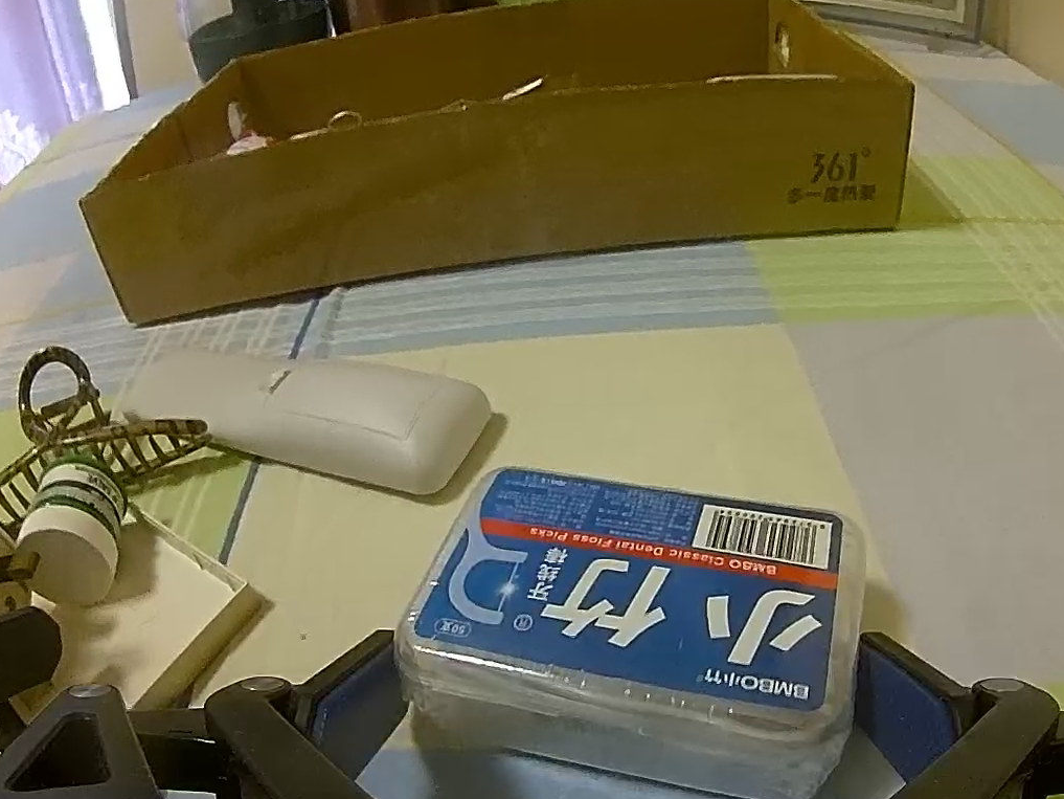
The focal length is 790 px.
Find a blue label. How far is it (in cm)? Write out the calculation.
Location: (681, 592)
Opposite edges: (448, 558), (834, 614)
Size in the image = sqrt((834 - 448)^2 + (614 - 558)^2) = 390 px
Physical size: about 6.7 cm
Depth = focal length * physical size / size in the image = 790 * 6.7 / 390 = 13.6 cm
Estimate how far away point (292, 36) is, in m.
0.512
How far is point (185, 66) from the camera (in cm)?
108.1
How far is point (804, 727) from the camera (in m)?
0.109
